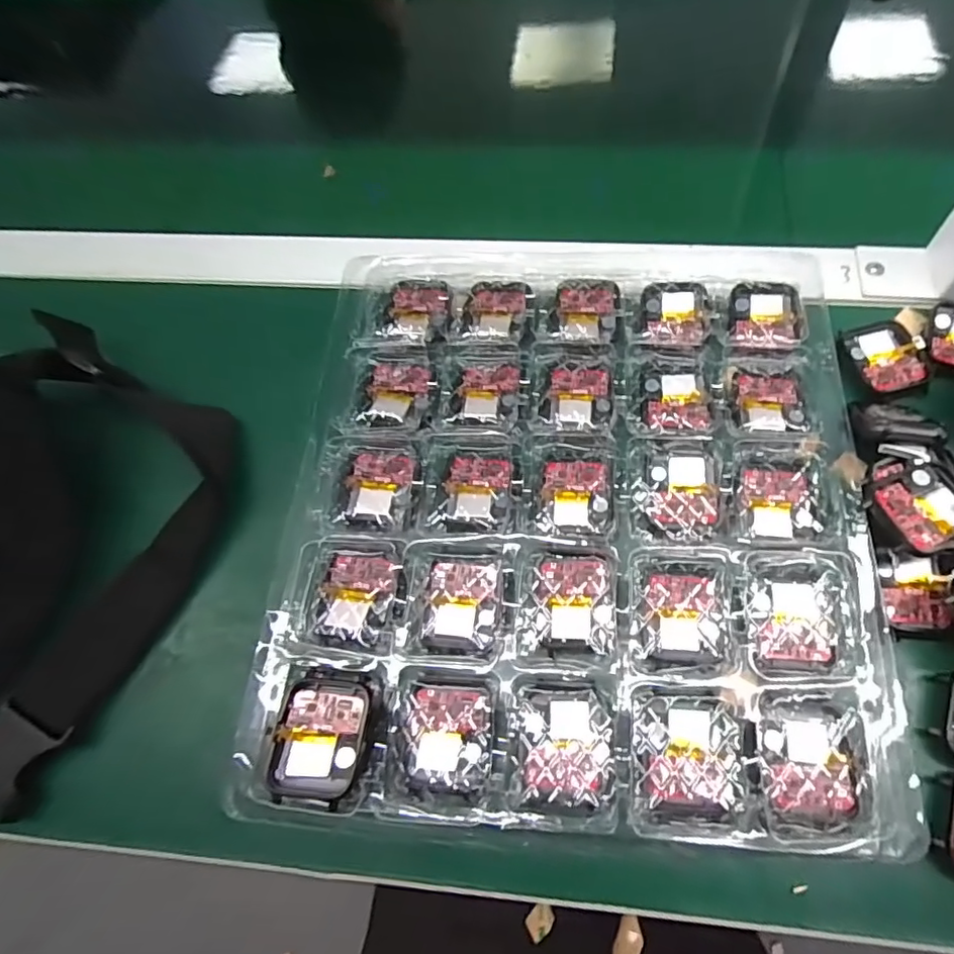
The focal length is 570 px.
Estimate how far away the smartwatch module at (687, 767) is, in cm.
22.5
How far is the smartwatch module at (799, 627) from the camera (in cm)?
24.5
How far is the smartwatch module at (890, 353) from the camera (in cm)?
30.1
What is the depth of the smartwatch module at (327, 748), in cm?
23.0
